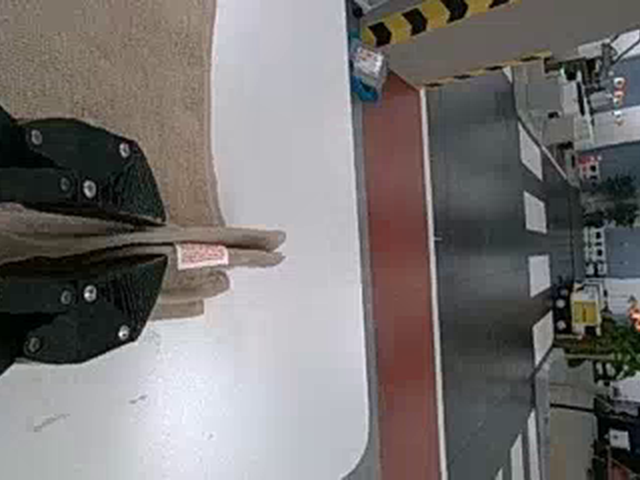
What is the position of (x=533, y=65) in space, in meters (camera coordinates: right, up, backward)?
(2.904, 2.391, -5.926)

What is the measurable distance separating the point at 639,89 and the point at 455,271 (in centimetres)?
1130.1

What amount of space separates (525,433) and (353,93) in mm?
4835

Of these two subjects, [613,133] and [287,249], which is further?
[613,133]

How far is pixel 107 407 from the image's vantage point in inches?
9.38

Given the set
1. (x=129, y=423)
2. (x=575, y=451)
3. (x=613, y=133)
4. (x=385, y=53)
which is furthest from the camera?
(x=613, y=133)

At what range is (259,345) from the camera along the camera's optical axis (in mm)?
342

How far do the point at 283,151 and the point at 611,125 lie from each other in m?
14.375

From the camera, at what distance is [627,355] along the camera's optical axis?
725.9cm

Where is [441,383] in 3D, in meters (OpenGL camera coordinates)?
(0.829, -0.983, -2.993)

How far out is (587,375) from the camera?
827.1 centimetres

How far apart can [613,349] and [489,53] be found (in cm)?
700.0

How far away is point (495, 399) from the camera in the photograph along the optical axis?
4.157 m

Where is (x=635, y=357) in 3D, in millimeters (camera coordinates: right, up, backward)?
(5204, -1936, -7214)

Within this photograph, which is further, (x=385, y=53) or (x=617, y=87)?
(x=617, y=87)

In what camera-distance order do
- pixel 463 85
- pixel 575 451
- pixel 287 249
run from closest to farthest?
1. pixel 287 249
2. pixel 463 85
3. pixel 575 451

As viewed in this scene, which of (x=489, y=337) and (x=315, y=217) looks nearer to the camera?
(x=315, y=217)

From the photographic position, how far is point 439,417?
9.600 feet

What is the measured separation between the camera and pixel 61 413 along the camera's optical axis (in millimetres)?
219

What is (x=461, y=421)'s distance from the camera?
329.2 centimetres

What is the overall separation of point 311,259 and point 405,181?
2.376m

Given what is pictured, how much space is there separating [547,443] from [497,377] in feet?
8.085

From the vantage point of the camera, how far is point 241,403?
321mm
